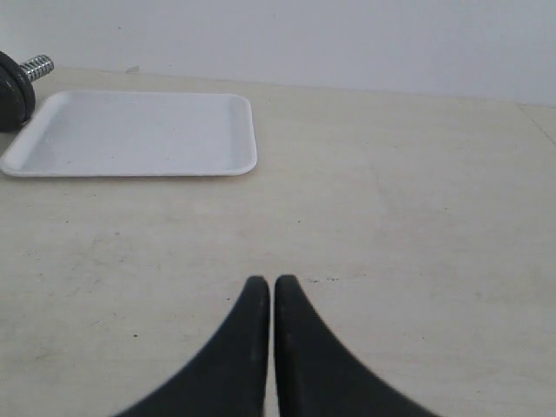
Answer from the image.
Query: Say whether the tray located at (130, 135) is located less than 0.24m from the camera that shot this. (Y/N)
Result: N
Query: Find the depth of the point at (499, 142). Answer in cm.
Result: 57cm
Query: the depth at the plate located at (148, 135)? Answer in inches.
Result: 20in
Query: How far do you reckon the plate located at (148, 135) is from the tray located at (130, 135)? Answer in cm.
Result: 2cm
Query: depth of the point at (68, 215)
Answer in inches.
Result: 15in
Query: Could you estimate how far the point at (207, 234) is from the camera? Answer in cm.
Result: 38cm
